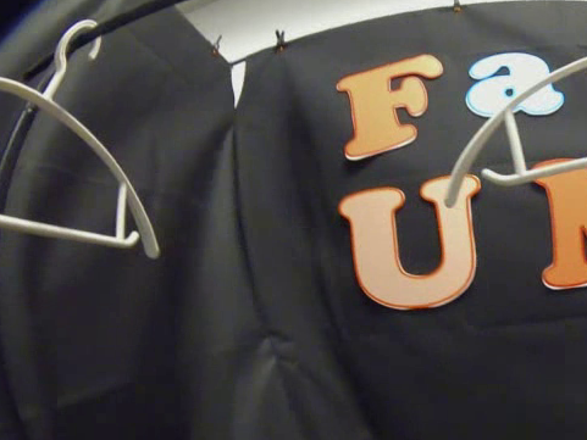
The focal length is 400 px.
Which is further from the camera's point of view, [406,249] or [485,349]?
[406,249]

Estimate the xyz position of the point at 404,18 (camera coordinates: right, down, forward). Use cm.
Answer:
(22.7, -67.9, 99.2)

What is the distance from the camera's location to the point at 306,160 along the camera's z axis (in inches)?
39.89

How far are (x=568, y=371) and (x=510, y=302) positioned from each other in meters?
0.20

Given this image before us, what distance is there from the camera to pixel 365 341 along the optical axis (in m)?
0.82

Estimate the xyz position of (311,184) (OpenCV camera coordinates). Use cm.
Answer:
(4.2, -9.9, 99.0)

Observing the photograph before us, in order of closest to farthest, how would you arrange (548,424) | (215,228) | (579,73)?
(548,424) < (579,73) < (215,228)

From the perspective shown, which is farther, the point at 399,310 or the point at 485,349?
the point at 399,310

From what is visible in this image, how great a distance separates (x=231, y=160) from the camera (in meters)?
1.07

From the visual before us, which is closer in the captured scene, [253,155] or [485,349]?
[485,349]

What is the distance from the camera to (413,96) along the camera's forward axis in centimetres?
87.9

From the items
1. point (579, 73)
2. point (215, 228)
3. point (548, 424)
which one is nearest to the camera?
point (548, 424)

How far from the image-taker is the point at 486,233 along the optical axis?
699mm

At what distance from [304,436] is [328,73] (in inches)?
41.41

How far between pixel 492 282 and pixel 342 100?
2.129ft

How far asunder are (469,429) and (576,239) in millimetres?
506

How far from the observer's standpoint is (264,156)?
1.06 m

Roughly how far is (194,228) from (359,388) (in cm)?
56.8

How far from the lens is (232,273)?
0.92 m

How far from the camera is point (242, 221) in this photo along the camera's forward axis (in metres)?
1.00

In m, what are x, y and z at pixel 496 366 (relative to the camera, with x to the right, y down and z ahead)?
(0.380, 0.324, 0.630)

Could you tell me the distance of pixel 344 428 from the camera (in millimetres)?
810

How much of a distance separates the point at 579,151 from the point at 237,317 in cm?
83.3
